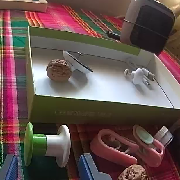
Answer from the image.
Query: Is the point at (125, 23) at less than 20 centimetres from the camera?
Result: No
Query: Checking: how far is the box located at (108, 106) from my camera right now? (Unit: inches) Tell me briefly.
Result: In this image, the depth of the box located at (108, 106) is roughly 6.6 inches.
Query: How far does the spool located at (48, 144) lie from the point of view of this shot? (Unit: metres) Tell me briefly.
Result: The range from the camera to the spool located at (48, 144) is 0.122 metres.
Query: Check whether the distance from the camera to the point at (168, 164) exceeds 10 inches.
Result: No
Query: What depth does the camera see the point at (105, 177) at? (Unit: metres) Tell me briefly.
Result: The range from the camera to the point at (105, 177) is 0.090 metres.
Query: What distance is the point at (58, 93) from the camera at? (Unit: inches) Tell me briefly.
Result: The distance between the lens and the point at (58, 93) is 7.9 inches.
